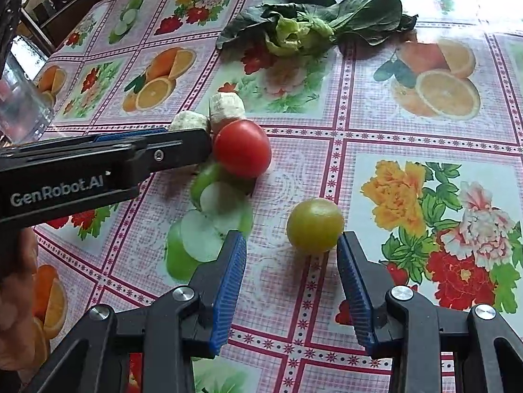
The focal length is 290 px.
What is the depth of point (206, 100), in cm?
22.2
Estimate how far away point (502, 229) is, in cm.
11.9
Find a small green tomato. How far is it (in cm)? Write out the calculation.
Pixel: (315, 226)
Opposite edges: (301, 252), (327, 200)
Size in pixels = √((327 - 301)² + (252 - 200)²) = 58 px
Real size ≈ 2.5 cm
Distance = focal length × real size / size in pixels = 290 × 2.5 / 58 = 12.5 cm
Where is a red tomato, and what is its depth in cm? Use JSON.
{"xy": [242, 148], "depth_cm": 15.5}
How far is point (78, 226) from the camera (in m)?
0.174
